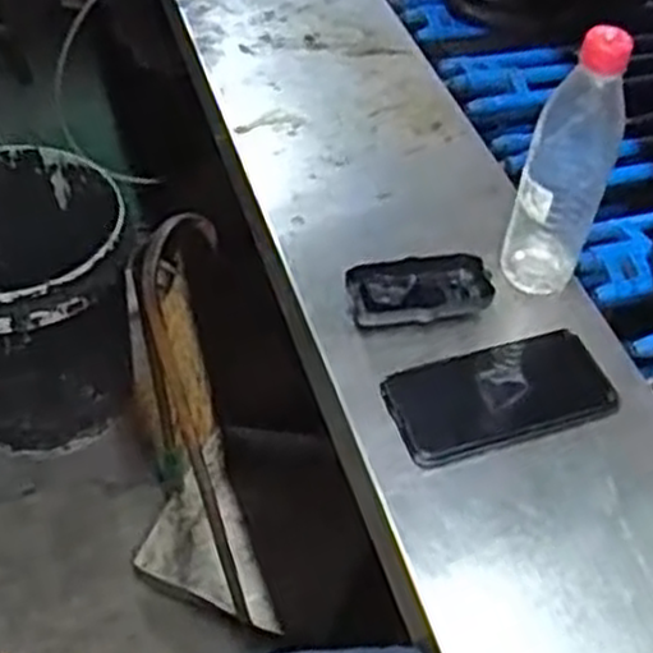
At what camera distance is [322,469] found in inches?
55.34

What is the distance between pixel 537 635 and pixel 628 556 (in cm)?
8.6

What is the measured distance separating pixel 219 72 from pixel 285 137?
0.119 meters

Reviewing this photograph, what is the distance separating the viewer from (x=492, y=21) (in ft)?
3.706

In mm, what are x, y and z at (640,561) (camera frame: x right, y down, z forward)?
(204, 152, 614)

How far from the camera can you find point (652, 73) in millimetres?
1075

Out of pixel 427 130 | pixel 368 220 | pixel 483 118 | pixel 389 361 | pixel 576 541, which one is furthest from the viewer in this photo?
pixel 483 118

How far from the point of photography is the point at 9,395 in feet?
4.509

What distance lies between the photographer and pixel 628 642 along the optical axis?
57.6cm

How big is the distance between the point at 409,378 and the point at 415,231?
0.527 feet

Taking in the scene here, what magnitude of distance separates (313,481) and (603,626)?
0.844m

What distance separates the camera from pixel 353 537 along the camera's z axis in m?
1.345

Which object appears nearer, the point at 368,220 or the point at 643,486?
the point at 643,486

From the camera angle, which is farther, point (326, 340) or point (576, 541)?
point (326, 340)

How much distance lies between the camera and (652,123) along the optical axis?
1.002 metres

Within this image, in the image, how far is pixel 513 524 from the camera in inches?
24.64

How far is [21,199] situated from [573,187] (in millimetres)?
991

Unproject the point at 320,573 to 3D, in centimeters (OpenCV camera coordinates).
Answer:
(-0.8, 34.2, 134.5)

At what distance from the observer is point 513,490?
2.105 ft

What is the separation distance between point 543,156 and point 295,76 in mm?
364

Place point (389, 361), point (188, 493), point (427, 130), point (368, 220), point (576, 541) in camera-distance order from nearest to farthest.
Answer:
point (576, 541) → point (389, 361) → point (368, 220) → point (427, 130) → point (188, 493)

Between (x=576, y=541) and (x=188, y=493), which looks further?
(x=188, y=493)

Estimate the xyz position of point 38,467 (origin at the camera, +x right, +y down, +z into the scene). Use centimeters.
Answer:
(-44.8, 21.9, 153.3)
